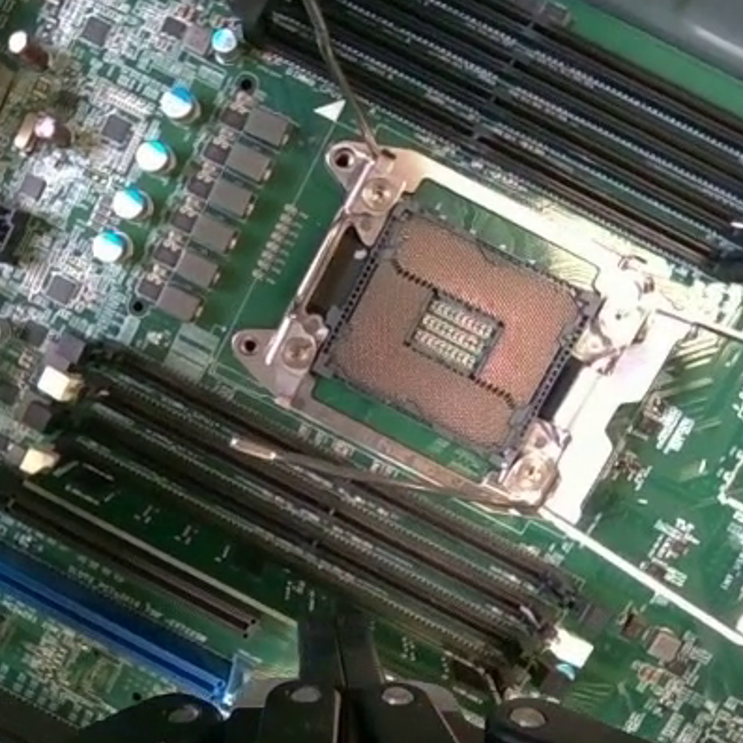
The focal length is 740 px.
Query: Looking at the square processor socket at (453, 332), how wide is it (inches)?
Result: ~2.3 inches
